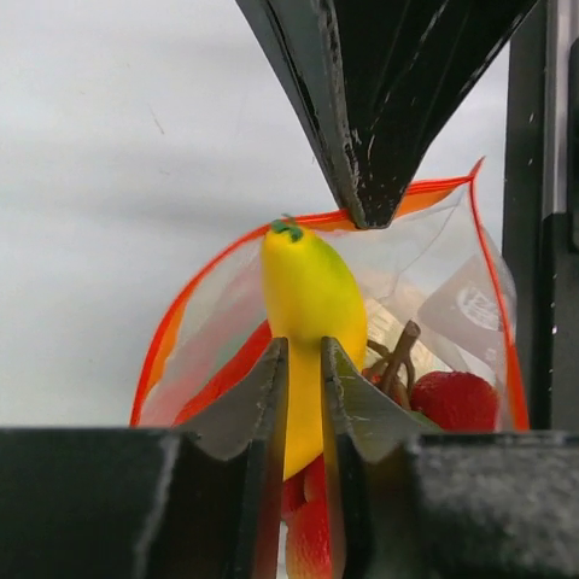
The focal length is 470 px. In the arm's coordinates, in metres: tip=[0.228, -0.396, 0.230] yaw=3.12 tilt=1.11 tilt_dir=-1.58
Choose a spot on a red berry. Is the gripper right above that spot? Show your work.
Red berry: pixel (456, 401)
Where the gripper would land: (303, 343)
Offset right in the picture ≈ 0.061 m
Offset up in the picture ≈ -0.020 m
Picture right, in the arm's axes = (cos(yaw), sin(yaw)) = (cos(3.12), sin(3.12)) = (-1.000, 0.022)
Picture up, in the arm's axes = (-sin(yaw), cos(yaw)) = (-0.022, -1.000)
Move = offset right × picture right + offset up × picture up = 0.061 × (-1.000, 0.022) + (-0.020) × (-0.022, -1.000) = (-0.061, 0.021) m
New position = tip + move = (0.228, -0.396) + (-0.061, 0.021) = (0.167, -0.375) m
Length of the move = √((-0.061)² + 0.021²) = 0.065 m
Lined up (within 0.02 m)? 0.065 ≥ 0.02, so no
